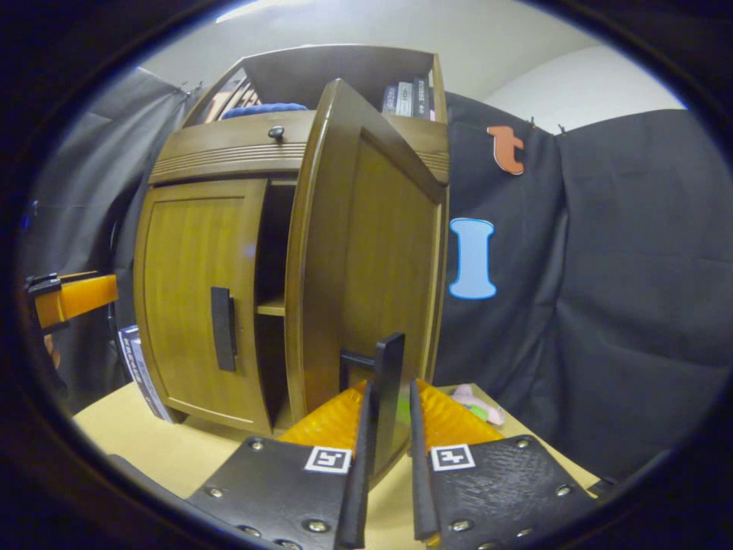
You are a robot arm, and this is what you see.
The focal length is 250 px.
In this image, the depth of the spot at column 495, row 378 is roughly eighty-two centimetres.
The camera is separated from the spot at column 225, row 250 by thirty-three centimetres.
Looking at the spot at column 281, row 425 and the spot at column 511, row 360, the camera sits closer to the spot at column 281, row 425.
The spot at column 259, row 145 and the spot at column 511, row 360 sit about one hundred eleven centimetres from each other.
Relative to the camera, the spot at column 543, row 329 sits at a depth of eighty centimetres.
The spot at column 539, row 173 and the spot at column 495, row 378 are one hundred three centimetres apart.
